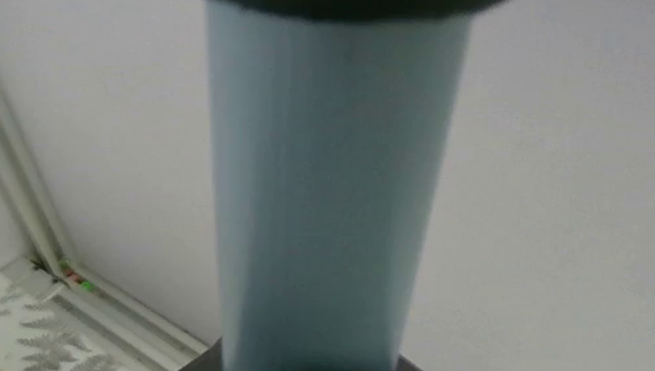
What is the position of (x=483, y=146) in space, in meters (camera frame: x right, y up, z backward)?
(0.062, 0.015, -0.231)

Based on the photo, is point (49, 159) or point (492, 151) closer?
point (492, 151)

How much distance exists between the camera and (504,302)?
0.27 metres

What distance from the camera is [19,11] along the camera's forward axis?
373mm

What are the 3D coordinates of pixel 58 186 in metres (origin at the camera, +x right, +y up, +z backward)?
(-0.241, -0.001, -0.499)

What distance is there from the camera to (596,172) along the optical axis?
211mm

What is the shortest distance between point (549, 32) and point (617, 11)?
2.1 cm

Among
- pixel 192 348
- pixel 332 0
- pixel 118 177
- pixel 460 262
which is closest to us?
pixel 332 0

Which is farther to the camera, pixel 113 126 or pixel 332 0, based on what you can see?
pixel 113 126

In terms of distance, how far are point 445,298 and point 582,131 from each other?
0.389 feet

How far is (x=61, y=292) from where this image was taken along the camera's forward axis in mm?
517

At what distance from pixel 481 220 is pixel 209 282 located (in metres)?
0.25

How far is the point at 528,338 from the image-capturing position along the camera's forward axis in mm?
275

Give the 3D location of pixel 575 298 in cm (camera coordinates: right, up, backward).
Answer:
(10.7, -4.9, -24.6)

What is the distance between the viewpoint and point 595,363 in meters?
0.26

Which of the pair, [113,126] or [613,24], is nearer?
[613,24]

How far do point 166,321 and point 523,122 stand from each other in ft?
1.26

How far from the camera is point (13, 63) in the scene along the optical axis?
41.8 cm

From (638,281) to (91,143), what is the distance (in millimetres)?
363

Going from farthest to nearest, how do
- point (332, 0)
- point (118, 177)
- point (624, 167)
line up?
point (118, 177), point (624, 167), point (332, 0)

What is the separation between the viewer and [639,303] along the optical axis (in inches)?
9.05

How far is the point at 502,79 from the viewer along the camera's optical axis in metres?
0.21

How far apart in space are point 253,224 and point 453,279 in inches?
9.60
